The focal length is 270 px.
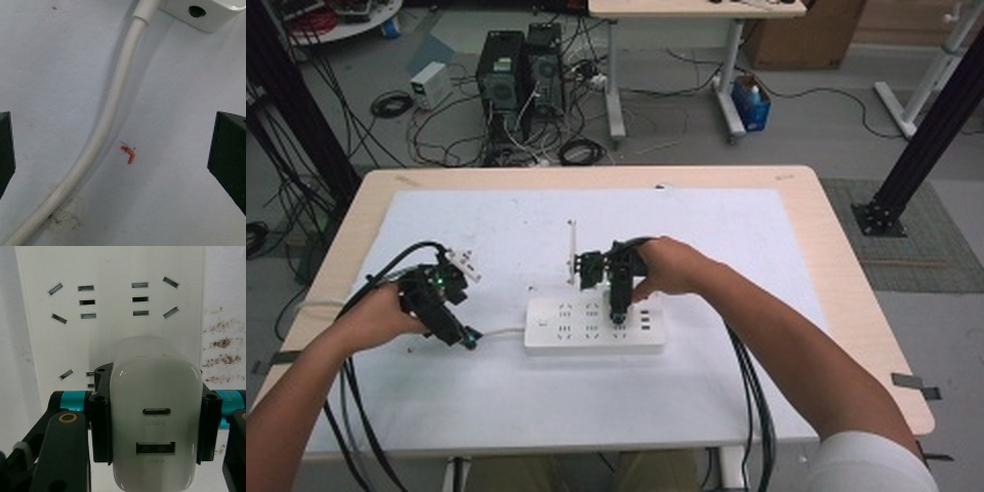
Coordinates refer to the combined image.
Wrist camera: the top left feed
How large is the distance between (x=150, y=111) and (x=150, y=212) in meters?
0.059

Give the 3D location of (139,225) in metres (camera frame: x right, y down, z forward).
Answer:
(0.009, 0.060, 0.157)

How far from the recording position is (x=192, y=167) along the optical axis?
16.2 cm

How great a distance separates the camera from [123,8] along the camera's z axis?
0.155 meters

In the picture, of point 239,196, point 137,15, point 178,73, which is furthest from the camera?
point 178,73

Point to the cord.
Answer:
(99,129)

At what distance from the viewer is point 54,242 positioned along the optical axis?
0.491ft

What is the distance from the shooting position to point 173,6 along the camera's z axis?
0.149 meters

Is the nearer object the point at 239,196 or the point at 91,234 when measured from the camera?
the point at 239,196

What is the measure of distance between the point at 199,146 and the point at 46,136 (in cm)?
8.9

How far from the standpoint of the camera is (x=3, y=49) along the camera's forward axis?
0.476 feet

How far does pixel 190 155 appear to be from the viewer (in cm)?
16.1

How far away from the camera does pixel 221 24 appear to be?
5.80 inches

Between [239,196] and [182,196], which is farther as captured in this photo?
[182,196]

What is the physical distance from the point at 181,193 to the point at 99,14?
0.375 feet

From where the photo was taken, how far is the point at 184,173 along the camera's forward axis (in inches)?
6.33

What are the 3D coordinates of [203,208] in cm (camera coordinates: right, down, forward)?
(4.6, 5.0, 16.3)

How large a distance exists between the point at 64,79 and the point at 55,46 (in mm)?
20
